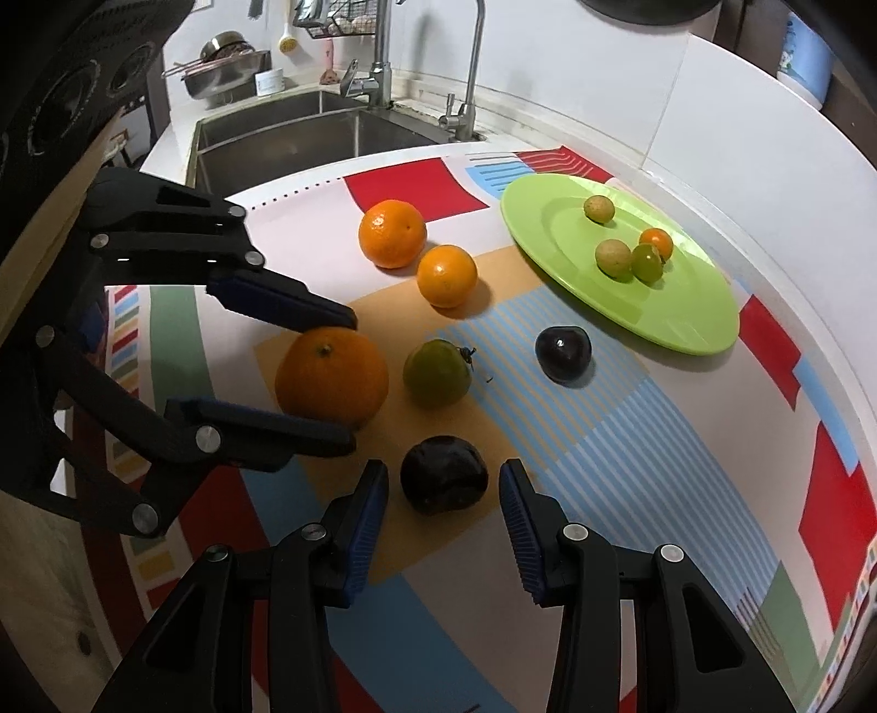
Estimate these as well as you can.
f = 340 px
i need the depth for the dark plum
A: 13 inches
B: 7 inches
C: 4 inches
C
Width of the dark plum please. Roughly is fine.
1 inch
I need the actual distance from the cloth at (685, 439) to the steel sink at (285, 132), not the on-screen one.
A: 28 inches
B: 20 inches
A
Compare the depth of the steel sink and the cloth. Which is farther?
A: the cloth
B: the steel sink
B
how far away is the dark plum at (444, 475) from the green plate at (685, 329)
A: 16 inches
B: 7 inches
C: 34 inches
B
